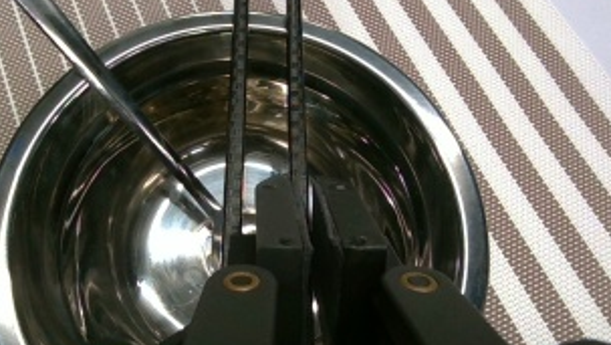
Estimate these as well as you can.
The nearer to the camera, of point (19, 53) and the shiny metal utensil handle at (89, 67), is the shiny metal utensil handle at (89, 67).
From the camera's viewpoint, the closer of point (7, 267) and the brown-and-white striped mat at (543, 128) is point (7, 267).
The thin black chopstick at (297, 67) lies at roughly 12.0 centimeters from the camera.
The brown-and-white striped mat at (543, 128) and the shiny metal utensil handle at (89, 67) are 18.6 centimeters apart.
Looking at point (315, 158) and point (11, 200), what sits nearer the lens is point (11, 200).
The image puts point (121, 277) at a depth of 14.7 centimeters.
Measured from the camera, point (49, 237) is 12.3 centimeters away.
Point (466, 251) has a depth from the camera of 12.4 centimeters.
